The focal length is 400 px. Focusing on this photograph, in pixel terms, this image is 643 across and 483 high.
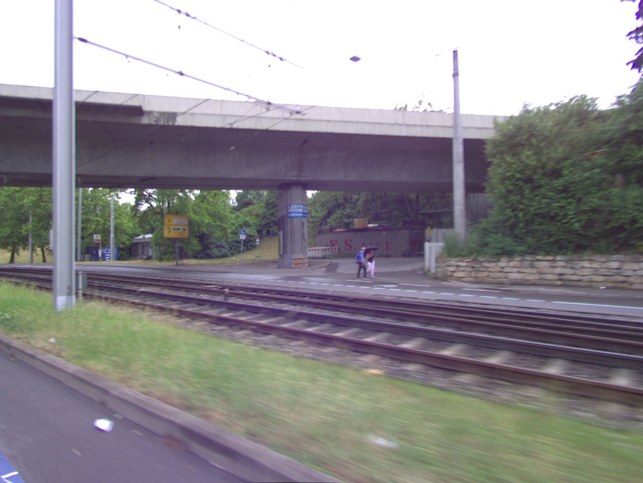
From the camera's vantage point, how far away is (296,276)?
26794 mm

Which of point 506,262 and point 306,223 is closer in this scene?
point 506,262

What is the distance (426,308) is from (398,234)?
29.8 metres

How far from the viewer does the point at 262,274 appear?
94.6ft

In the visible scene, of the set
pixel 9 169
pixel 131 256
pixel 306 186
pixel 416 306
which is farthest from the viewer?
pixel 131 256

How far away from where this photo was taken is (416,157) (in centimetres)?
3114

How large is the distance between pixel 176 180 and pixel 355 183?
13075mm

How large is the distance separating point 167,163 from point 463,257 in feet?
63.7

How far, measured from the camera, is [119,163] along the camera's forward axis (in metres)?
25.7

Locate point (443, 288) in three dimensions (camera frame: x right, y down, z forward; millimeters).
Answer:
(5662, 2131, 19111)

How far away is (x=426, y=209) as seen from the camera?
50007 mm

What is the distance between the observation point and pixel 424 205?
5613cm

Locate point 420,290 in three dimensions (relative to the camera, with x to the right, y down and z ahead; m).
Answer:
(4.17, 2.04, 17.43)

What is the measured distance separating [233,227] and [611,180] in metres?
49.9

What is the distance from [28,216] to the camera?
5495cm

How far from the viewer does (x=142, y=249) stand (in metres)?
69.6

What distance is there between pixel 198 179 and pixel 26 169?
1060 cm

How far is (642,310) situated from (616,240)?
285 inches

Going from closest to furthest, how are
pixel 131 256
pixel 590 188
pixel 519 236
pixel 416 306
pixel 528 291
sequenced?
pixel 416 306, pixel 528 291, pixel 590 188, pixel 519 236, pixel 131 256

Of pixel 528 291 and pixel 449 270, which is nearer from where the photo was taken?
pixel 528 291

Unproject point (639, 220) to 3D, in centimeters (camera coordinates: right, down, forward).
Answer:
(1214, -79, 1621)

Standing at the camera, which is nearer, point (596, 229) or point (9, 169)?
point (596, 229)

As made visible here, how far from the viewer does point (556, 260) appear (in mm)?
17615
